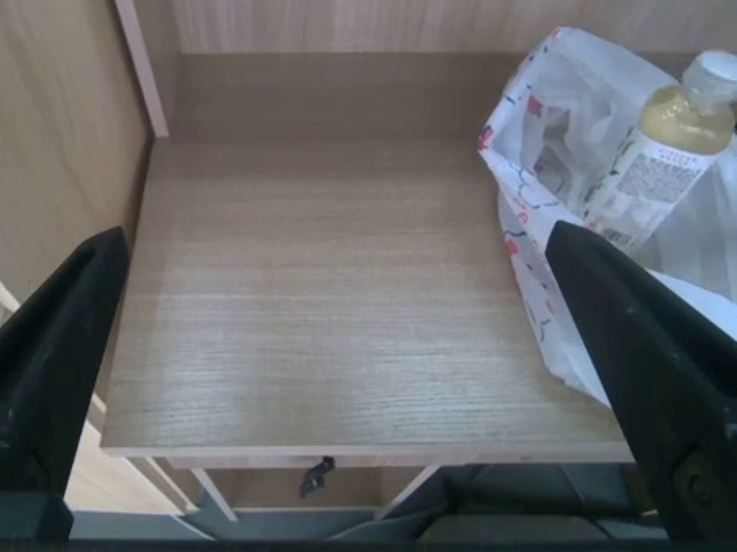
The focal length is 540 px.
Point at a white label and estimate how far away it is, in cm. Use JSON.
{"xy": [636, 192], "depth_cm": 42.9}
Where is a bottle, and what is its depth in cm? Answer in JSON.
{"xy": [675, 143], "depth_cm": 39.1}
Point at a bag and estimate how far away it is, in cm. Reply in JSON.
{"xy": [723, 254], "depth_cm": 47.4}
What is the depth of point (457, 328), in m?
0.461
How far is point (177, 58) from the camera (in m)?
0.628
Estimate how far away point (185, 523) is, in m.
1.020
